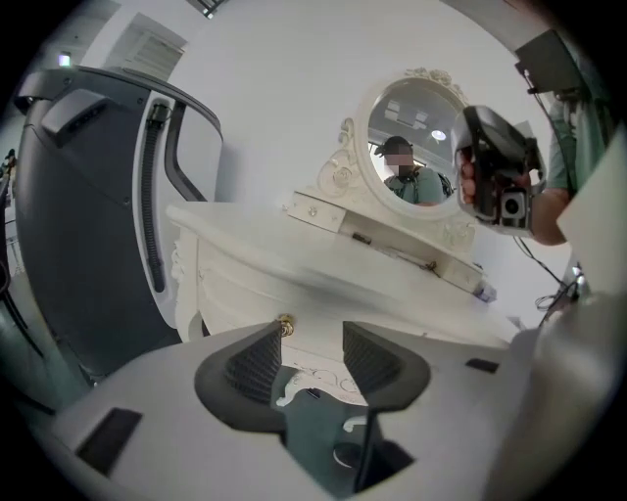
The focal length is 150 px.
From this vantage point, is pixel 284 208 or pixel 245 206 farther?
pixel 284 208

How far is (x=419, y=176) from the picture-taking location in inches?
18.31

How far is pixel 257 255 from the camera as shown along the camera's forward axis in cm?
16.9

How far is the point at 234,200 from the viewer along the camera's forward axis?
65.5 centimetres

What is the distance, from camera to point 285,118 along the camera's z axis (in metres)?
0.50

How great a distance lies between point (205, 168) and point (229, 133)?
1.198 ft

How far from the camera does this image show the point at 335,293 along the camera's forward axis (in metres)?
0.17

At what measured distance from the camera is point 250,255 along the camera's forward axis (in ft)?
0.55

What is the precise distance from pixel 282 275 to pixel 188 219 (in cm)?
18.5

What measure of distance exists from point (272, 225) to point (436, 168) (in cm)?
64.7

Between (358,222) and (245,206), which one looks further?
(358,222)

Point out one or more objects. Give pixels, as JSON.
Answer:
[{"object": "small gold drawer knob", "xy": [285, 324]}, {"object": "oval mirror", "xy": [412, 147]}]

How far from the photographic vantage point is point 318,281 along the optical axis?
16.7 centimetres

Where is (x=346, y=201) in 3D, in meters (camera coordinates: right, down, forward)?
(0.123, -0.182, 0.515)

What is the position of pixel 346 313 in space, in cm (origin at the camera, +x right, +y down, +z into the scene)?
(4.2, 7.8, 17.3)

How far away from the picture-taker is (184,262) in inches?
9.47

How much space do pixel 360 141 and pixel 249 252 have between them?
0.55 m
